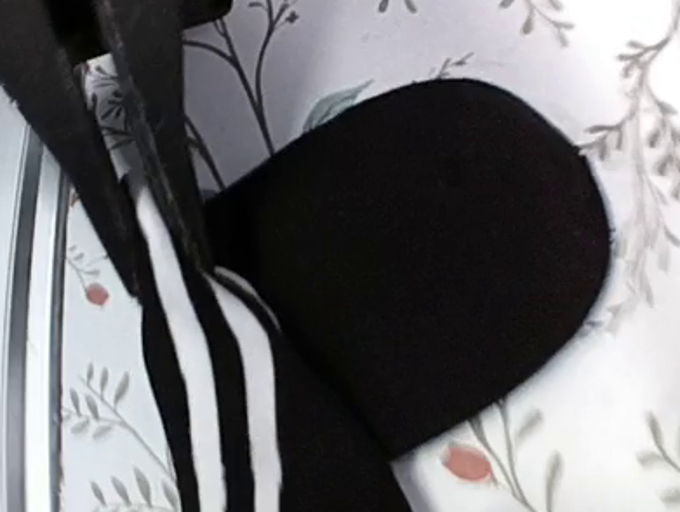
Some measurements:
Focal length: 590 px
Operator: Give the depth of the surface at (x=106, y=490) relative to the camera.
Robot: Around 131 millimetres.
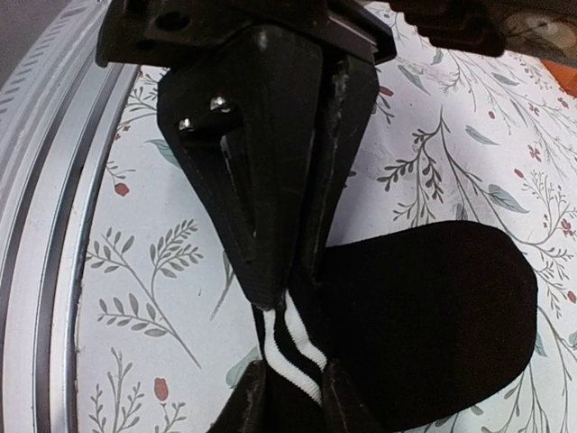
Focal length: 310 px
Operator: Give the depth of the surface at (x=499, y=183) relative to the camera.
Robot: Around 149 millimetres.
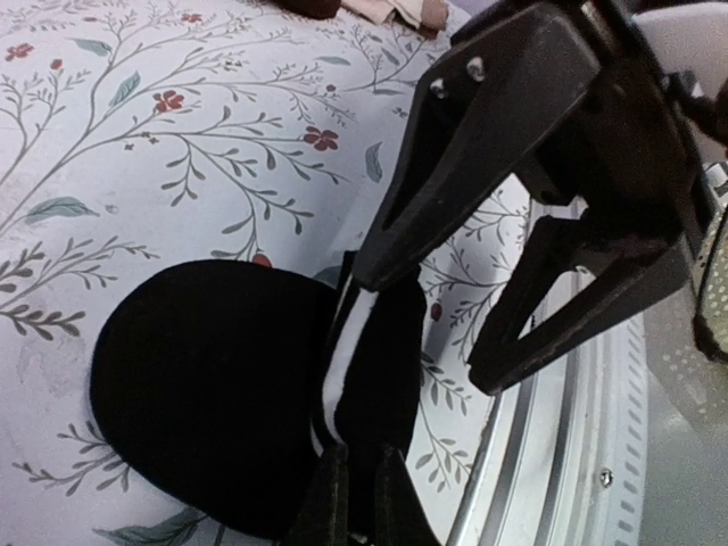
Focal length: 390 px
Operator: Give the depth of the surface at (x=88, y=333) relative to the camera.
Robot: Around 91 millimetres.
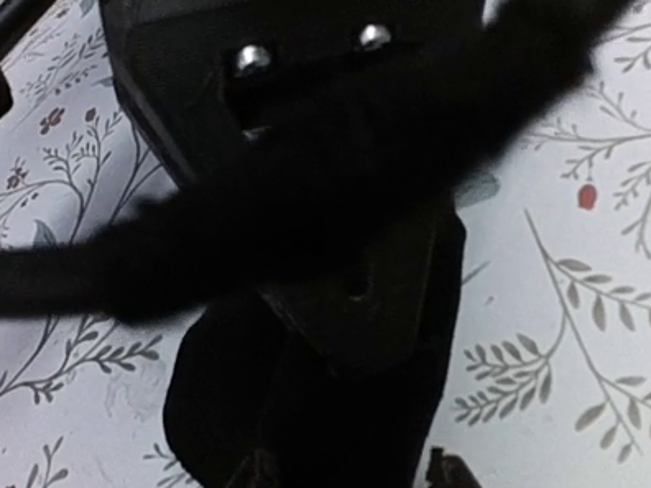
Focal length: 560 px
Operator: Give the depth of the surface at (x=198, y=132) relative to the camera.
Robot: Around 80 millimetres.
